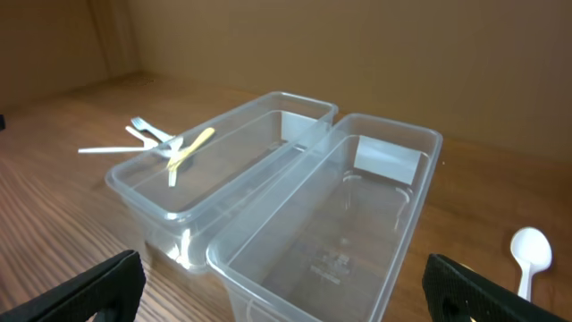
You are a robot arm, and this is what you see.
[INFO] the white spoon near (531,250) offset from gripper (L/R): Right: 27cm.
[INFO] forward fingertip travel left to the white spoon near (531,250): 18cm.
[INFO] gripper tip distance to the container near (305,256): 25cm.
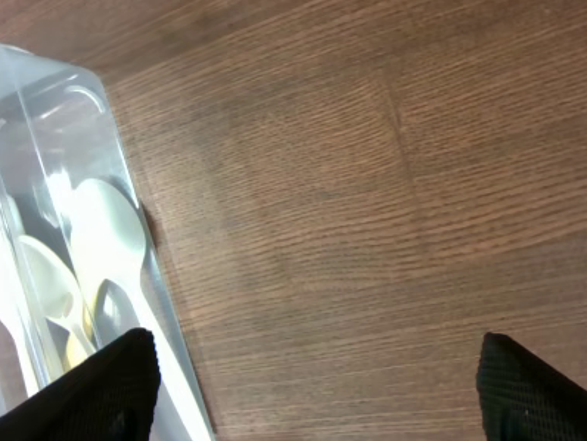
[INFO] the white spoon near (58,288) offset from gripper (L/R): Left: 16cm.
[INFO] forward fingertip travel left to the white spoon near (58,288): 16cm.
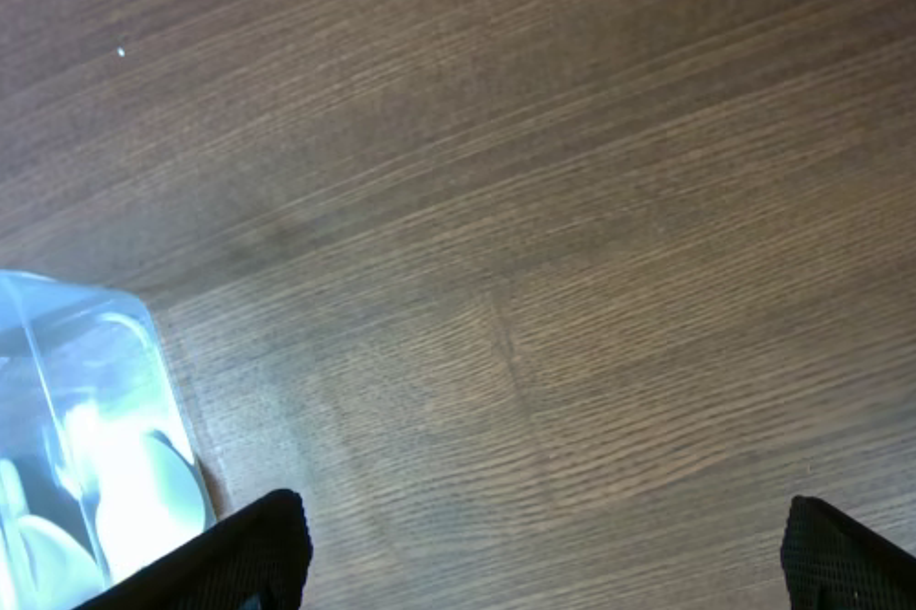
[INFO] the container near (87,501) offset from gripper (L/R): Left: 21cm.
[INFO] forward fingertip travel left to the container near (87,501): 14cm.
